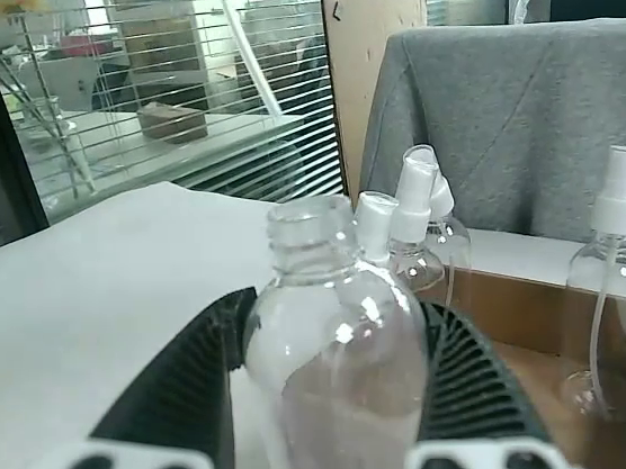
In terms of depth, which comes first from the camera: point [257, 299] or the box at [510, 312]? It looks like point [257, 299] is nearer.
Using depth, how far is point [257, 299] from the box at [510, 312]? Estimated: 26.5 centimeters.
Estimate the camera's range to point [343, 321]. Point [343, 321] sits about 11.2 centimeters away.
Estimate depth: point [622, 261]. Its depth is about 24.7 centimeters.
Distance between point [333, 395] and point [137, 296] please Just about 38.8 centimeters.
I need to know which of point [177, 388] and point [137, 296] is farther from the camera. Point [137, 296] sits farther back.
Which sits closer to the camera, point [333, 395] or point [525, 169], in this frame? Pretty sure it's point [333, 395].
